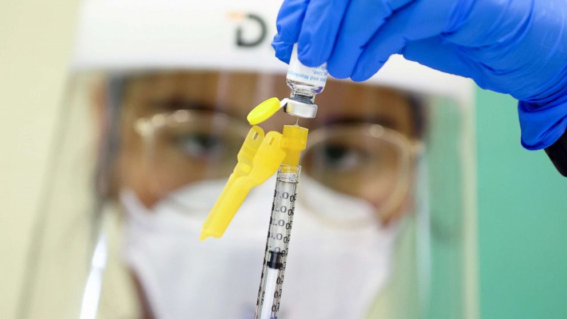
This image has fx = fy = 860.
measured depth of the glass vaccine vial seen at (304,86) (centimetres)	30.9
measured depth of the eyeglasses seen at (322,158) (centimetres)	45.5
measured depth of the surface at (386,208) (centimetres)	46.0
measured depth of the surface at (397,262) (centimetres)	45.2
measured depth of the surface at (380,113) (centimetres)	45.3
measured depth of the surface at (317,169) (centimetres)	45.9
